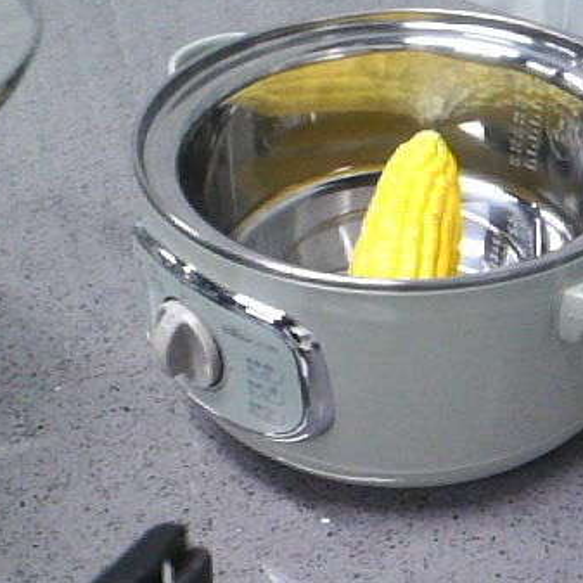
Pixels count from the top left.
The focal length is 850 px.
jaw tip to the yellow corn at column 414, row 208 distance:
0.304 m.
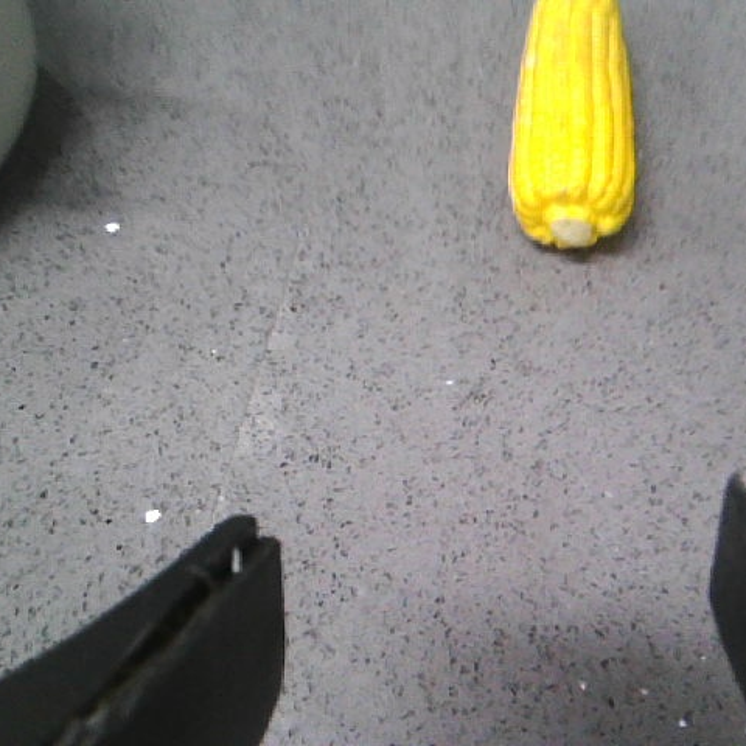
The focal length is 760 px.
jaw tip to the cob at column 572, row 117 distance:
0.234 m.
